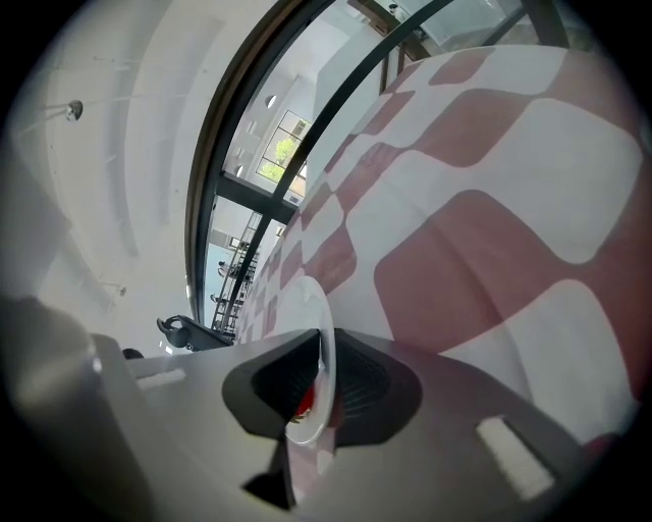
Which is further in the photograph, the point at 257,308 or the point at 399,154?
the point at 257,308

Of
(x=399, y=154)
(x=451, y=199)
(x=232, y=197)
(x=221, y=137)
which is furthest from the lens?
(x=232, y=197)

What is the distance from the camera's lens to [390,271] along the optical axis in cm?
9.9

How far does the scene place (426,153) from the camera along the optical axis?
9.8 centimetres

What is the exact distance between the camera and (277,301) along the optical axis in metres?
0.275

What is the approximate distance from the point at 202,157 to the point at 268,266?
344mm

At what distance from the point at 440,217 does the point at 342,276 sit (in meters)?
0.091

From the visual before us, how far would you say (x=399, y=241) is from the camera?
101 millimetres

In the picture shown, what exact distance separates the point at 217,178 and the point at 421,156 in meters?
0.463

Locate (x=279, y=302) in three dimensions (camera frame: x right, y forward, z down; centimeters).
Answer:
(-8.6, 26.4, 7.8)

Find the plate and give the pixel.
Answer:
(309,307)

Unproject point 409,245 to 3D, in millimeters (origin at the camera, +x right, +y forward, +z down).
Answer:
(53, 94, -9)

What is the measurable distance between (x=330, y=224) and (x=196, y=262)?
0.635 m

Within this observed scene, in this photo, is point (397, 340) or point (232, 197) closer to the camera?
point (397, 340)

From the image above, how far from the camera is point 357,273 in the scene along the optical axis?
126mm

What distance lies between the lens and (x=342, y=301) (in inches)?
5.06

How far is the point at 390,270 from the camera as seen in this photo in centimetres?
10.0

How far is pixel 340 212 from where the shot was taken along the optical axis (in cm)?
18.4
